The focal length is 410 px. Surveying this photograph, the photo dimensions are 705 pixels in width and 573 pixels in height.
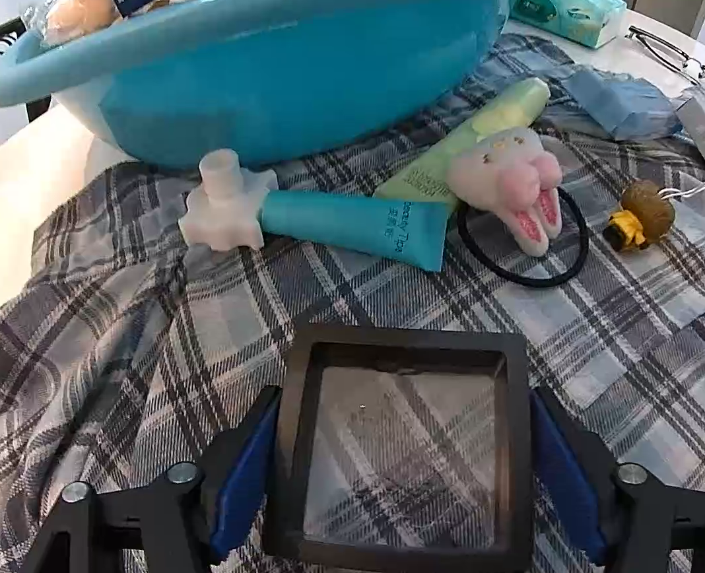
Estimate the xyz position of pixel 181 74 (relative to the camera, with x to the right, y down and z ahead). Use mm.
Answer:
(-58, -67, 111)

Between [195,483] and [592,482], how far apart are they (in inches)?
3.23

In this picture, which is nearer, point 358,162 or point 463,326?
point 463,326

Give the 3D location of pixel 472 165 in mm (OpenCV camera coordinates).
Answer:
(43, -45, 140)

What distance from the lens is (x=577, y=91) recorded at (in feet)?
0.552

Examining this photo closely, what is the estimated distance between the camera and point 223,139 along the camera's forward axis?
0.149 meters

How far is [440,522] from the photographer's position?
0.334ft

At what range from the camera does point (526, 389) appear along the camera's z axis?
0.330 feet

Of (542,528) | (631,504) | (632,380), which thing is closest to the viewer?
(631,504)

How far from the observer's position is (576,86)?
168 millimetres

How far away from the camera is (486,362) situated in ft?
0.371

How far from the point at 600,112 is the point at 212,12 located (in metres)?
0.179

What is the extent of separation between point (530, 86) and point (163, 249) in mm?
193

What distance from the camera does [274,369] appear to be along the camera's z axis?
0.440 feet

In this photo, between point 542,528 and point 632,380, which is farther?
point 632,380

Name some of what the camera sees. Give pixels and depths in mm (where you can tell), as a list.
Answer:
- black square frame box [401, 453]: 115 mm
- plush bunny hair tie [513, 183]
- full blue basin [290, 57]: 111 mm
- plaid shirt [143, 340]: 137 mm
- teal tube [356, 226]: 148 mm
- yellow-brown trinket [638, 222]: 137 mm

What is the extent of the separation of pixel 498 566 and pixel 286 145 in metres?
0.164

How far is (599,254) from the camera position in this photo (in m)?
0.145
